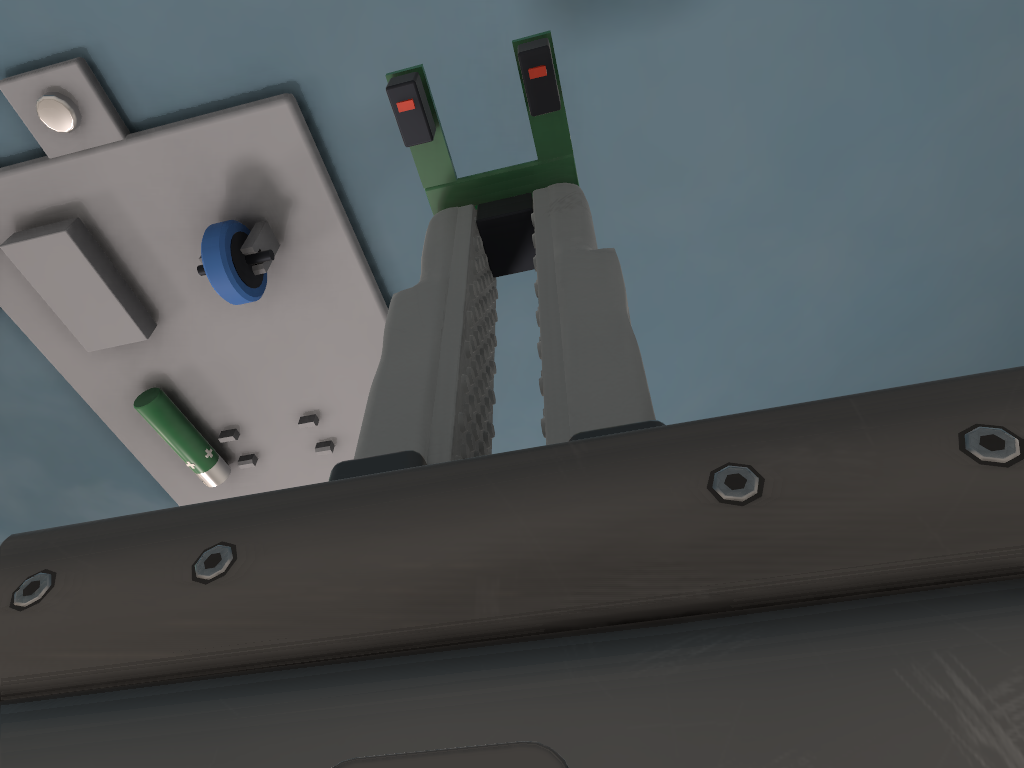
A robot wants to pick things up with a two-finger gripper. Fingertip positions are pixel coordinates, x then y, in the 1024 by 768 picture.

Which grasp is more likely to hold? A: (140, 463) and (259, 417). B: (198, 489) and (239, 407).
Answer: A

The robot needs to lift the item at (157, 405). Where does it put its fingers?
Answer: [[158, 450], [226, 415]]

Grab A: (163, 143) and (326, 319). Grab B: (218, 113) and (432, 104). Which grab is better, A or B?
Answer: A

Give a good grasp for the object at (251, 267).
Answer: [[191, 250], [316, 236]]

